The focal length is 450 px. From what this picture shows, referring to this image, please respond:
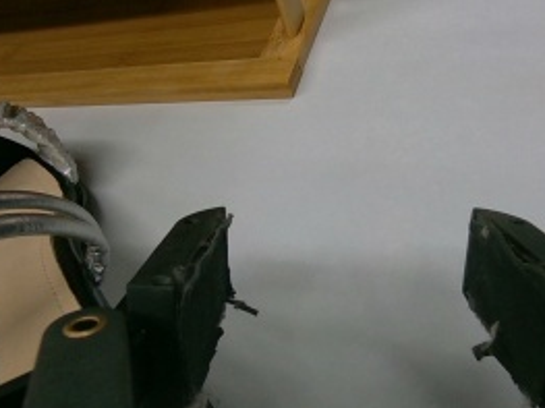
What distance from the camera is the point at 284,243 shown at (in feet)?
0.535

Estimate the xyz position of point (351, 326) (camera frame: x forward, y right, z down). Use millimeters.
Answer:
(136, 24, 38)

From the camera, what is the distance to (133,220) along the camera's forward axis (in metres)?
0.193

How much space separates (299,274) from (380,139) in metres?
0.066

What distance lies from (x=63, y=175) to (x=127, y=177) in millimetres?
26

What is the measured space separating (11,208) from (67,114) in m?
0.177

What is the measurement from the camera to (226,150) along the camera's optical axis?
0.204 m

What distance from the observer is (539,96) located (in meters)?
0.169

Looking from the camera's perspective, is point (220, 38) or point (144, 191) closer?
point (144, 191)

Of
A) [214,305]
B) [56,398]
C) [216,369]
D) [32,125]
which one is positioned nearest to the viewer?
[56,398]

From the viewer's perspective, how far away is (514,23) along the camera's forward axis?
0.655 ft

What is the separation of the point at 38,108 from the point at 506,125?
253mm

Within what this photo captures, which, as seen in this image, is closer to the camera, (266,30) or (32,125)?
(32,125)

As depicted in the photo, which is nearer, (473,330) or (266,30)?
(473,330)

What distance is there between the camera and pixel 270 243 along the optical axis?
16.5cm

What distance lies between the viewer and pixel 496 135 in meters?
0.164

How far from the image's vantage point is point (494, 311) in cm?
8.4

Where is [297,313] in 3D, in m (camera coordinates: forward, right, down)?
(0.144, 0.008, 0.035)

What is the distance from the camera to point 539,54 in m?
0.183

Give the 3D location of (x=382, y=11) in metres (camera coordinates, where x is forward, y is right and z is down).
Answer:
(0.235, 0.058, -0.102)

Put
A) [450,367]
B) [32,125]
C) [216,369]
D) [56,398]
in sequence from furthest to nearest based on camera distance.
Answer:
[32,125], [216,369], [450,367], [56,398]

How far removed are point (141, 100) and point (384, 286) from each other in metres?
0.168
